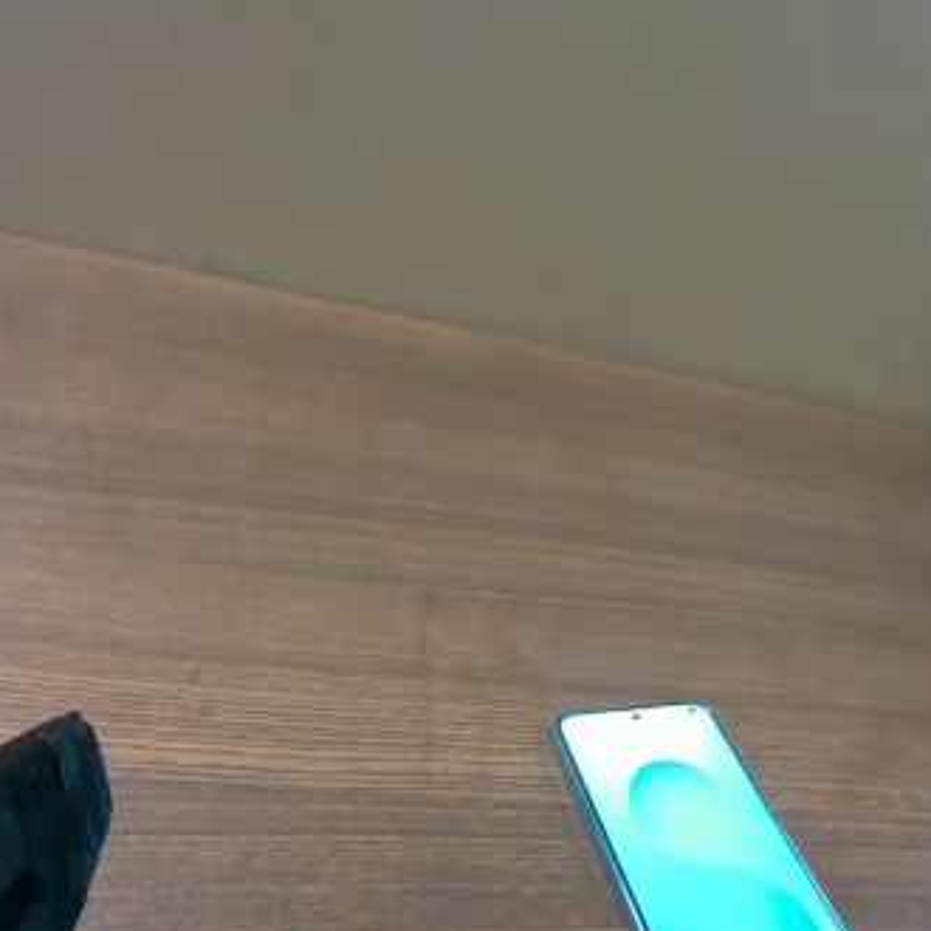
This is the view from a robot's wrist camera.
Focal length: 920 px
Q: How deep is the phone relative to the fingertips, in the gripper's pointing direction? Report lengths in meters.
A: 0.14
Q: For the fingers to point straight at the phone, how much horizontal and vertical travel is needed? Report lengths in meters.
A: 0.05 right, 0.19 down
